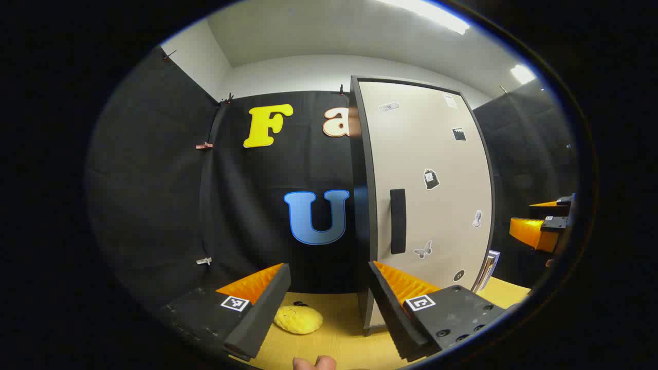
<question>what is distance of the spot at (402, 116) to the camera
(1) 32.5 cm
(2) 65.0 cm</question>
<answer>1</answer>
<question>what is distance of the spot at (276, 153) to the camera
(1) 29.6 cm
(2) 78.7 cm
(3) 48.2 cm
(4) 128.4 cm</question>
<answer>2</answer>
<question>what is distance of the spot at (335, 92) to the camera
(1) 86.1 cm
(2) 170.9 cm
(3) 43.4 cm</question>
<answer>1</answer>
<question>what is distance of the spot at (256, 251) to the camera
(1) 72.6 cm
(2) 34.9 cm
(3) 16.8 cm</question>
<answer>1</answer>
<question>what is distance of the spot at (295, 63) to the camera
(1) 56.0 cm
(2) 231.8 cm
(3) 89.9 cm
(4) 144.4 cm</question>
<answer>3</answer>
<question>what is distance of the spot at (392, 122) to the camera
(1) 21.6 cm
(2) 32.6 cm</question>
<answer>2</answer>
